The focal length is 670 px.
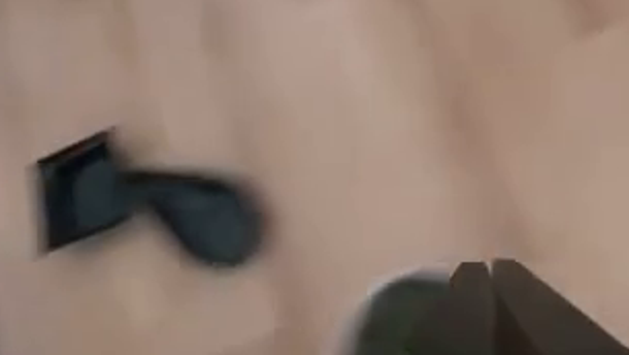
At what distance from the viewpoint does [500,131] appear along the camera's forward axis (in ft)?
1.106

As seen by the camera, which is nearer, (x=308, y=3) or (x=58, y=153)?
(x=308, y=3)

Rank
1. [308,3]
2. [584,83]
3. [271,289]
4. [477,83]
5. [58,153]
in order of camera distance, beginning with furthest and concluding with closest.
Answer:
[58,153] → [308,3] → [271,289] → [477,83] → [584,83]

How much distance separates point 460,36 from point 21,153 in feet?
0.995

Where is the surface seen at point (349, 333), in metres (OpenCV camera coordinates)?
(0.015, 0.063, 0.271)

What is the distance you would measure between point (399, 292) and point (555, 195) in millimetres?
105

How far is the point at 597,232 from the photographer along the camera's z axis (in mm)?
304

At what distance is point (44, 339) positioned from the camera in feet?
1.432

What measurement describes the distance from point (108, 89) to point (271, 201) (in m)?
0.148

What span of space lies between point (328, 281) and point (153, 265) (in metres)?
0.113

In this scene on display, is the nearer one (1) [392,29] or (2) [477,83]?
(2) [477,83]

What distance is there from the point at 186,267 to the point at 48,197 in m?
0.106

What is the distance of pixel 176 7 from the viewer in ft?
1.488

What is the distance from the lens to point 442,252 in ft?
1.103

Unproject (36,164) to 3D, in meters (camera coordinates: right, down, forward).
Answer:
(-0.170, -0.008, 0.454)

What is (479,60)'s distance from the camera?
0.351 m

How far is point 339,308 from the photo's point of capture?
1.163 feet

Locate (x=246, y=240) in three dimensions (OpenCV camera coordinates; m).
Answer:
(-0.035, 0.034, 0.378)

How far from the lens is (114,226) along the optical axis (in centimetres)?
42.3

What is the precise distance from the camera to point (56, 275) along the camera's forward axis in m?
0.444

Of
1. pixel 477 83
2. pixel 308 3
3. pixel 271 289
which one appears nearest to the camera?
pixel 477 83

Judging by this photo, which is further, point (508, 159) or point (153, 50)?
point (153, 50)

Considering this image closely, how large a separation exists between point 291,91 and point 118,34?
14.2cm
